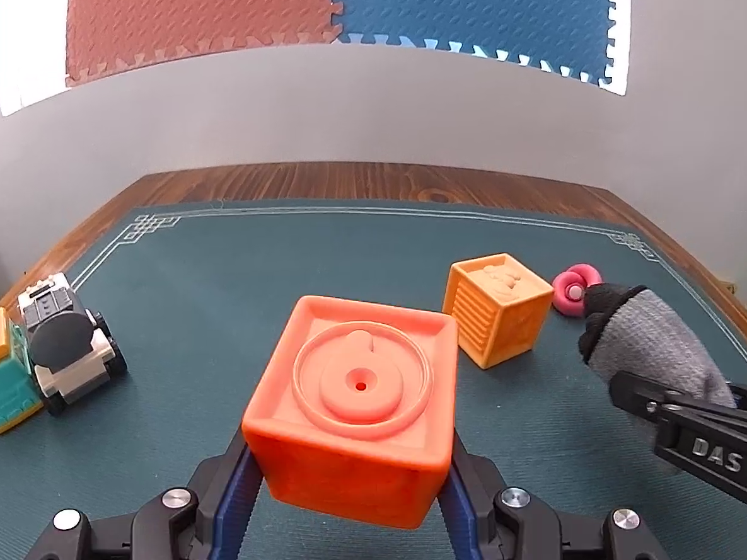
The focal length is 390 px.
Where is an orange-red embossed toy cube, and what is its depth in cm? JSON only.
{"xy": [348, 423], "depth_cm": 9.3}
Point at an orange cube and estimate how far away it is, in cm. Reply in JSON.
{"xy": [499, 303], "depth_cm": 22.5}
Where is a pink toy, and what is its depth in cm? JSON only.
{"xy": [569, 284], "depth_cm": 30.9}
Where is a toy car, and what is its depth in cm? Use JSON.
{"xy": [75, 355], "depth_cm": 20.5}
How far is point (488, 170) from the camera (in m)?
0.689
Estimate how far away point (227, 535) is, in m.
0.071
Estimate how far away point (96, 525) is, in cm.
6.6
